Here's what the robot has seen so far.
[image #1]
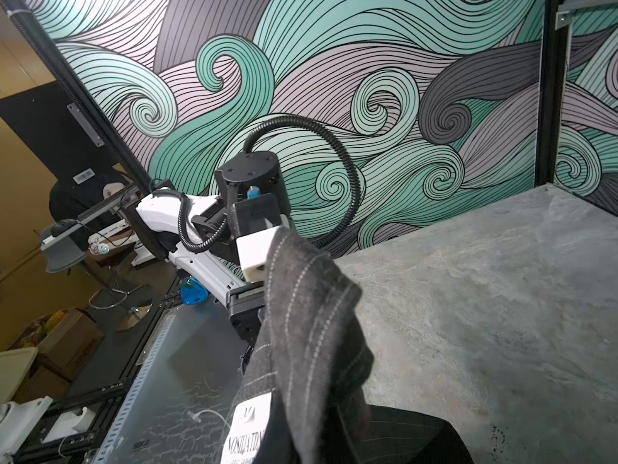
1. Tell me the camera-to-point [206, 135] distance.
26.3 inches
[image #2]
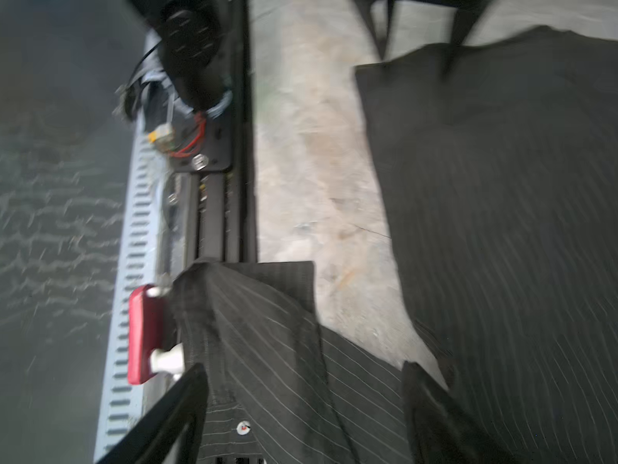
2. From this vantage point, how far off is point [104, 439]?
9.3 inches
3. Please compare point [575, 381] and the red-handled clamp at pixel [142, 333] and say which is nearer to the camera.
the red-handled clamp at pixel [142, 333]
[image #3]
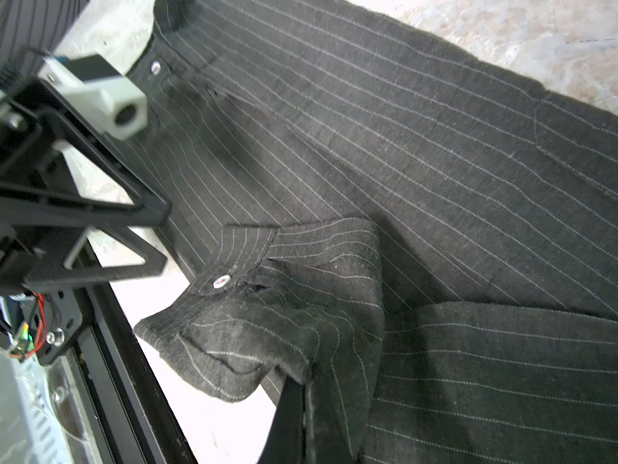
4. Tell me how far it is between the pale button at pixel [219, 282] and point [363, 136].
5.4 inches
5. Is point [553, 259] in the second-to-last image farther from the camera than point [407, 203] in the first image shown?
no
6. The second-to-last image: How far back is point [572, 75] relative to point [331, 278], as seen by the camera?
3.3 inches
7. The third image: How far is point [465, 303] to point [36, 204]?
8.0 inches
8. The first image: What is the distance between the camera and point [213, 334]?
29.6 inches
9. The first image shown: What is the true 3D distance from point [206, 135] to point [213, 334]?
20.6 inches
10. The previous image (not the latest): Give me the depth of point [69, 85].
12.9 inches
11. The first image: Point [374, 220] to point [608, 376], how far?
21.1 inches
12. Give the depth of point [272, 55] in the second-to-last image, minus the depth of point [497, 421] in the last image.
9.4 inches
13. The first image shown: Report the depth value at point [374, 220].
32.0 inches
